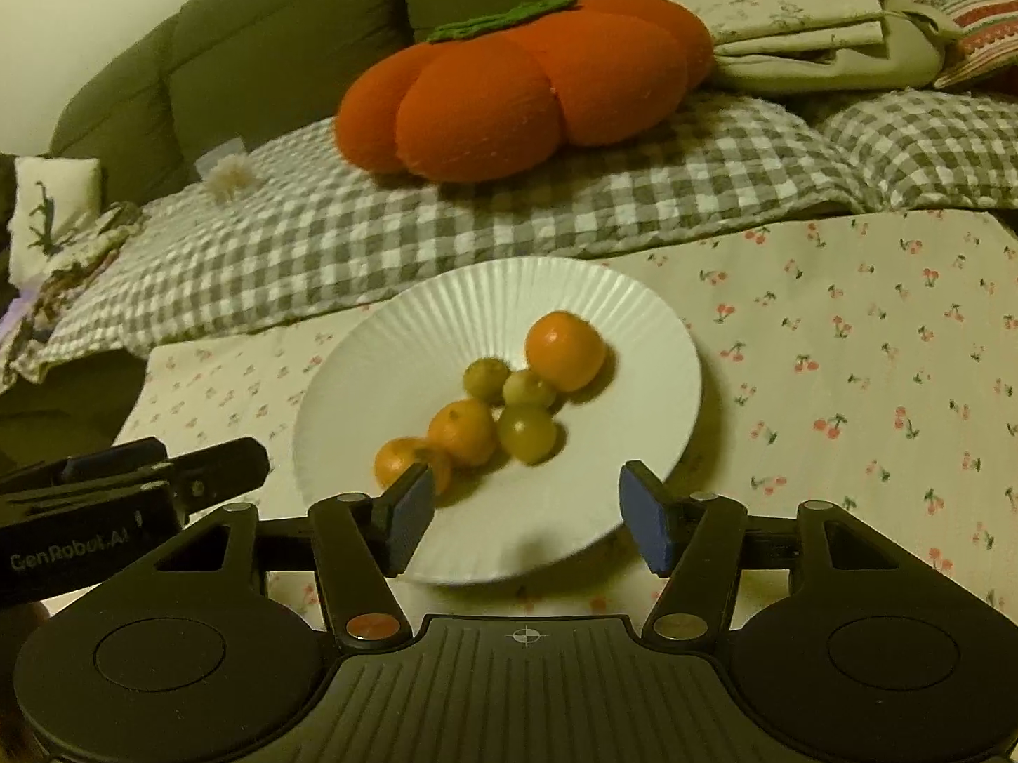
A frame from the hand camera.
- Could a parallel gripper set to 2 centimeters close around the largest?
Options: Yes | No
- No
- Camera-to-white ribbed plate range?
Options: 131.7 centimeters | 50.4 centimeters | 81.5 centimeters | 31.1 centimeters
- 31.1 centimeters
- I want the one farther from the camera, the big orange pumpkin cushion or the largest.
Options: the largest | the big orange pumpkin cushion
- the big orange pumpkin cushion
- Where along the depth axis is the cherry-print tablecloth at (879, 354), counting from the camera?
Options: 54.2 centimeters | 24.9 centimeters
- 24.9 centimeters
